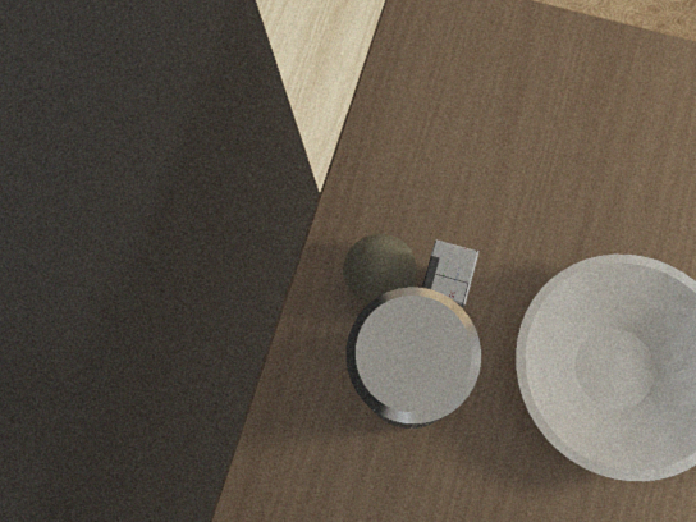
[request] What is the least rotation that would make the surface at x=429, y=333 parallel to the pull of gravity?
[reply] 90 degrees
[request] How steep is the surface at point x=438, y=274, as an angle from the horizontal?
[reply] 0 degrees
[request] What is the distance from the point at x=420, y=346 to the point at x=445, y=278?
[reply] 8.2 cm
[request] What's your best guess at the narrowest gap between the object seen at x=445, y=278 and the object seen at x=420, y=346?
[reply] 1.0 cm
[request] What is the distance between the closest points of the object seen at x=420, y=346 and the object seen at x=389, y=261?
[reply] 1.2 cm
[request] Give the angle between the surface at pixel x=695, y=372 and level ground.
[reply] 40 degrees
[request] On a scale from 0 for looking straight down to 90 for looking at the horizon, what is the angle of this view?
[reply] 13 degrees
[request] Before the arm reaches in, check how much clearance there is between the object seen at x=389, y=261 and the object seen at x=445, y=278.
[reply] 0.6 cm
